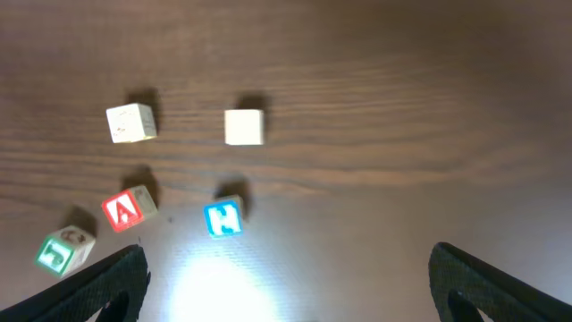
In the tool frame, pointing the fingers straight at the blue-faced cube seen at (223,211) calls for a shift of 5.4 centimetres to the left and 8.0 centimetres down.
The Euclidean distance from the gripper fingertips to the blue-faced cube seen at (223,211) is 17.5 centimetres.
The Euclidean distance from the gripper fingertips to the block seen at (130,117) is 22.4 centimetres.
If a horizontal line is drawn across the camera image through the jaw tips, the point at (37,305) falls below it.
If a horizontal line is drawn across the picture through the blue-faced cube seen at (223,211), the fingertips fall below it.
